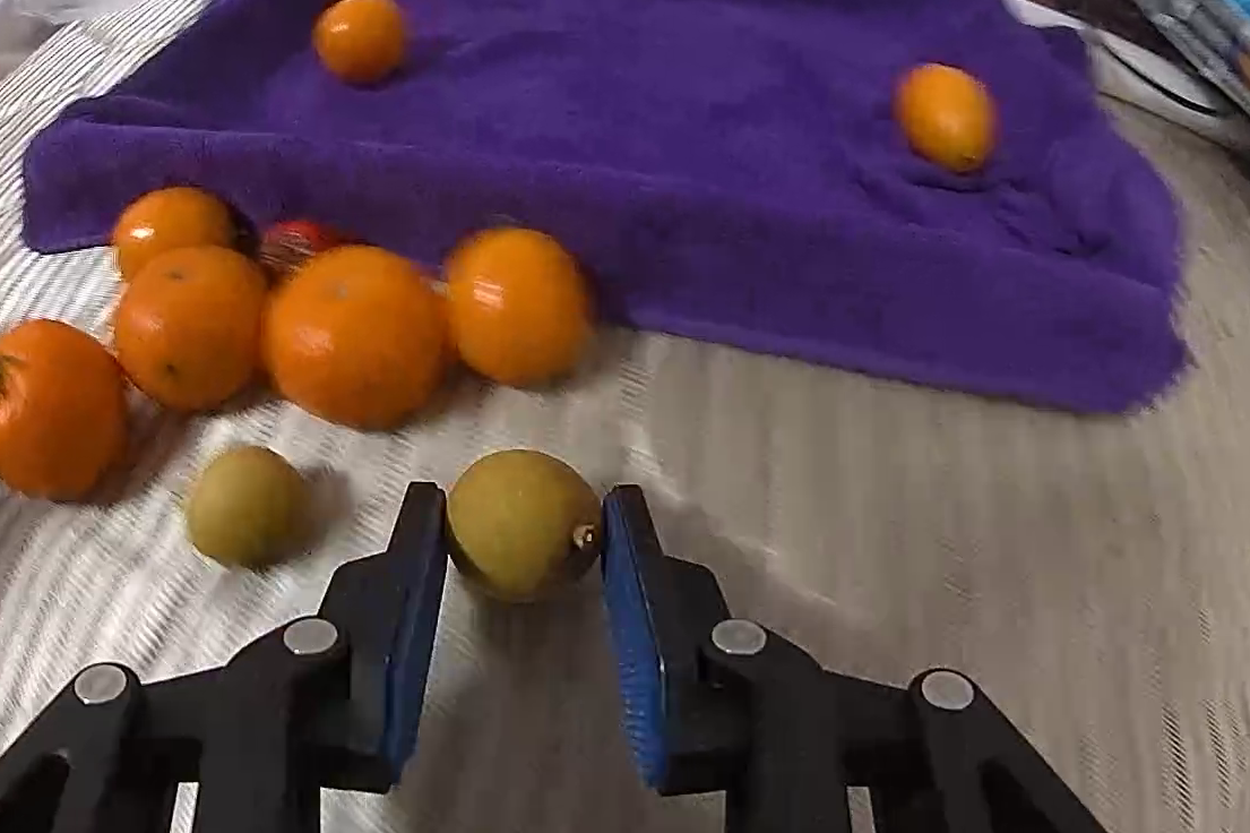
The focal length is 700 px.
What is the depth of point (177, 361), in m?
0.140
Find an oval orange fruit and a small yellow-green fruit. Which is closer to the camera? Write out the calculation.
Oval orange fruit: at (355, 332), depth ~ 13.7 cm
Small yellow-green fruit: at (519, 511), depth ~ 10.4 cm
Compare the depths: 10.4 < 13.7
Closer: small yellow-green fruit
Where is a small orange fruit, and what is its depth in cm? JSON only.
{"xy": [186, 321], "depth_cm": 14.1}
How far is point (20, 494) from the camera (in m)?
0.139
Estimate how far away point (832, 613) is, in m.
0.118
